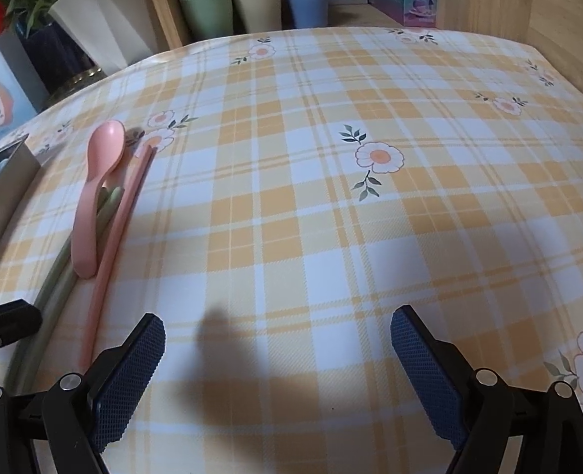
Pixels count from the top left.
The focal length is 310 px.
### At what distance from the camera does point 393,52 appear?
~285 millimetres.

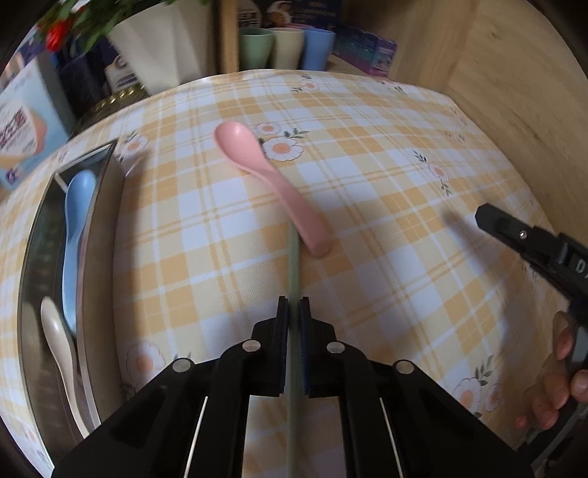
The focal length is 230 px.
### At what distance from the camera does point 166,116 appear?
~224 millimetres.

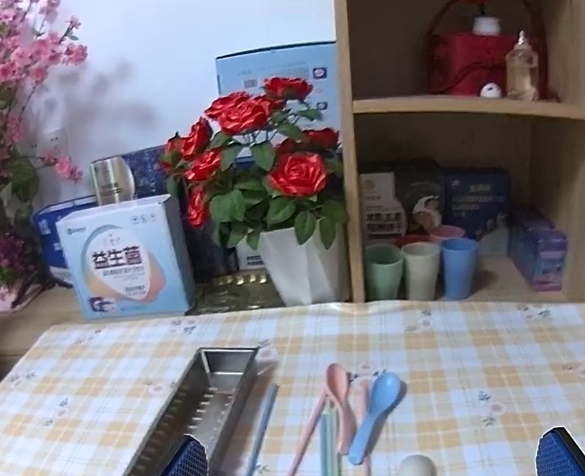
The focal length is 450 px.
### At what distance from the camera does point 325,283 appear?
~778 millimetres.

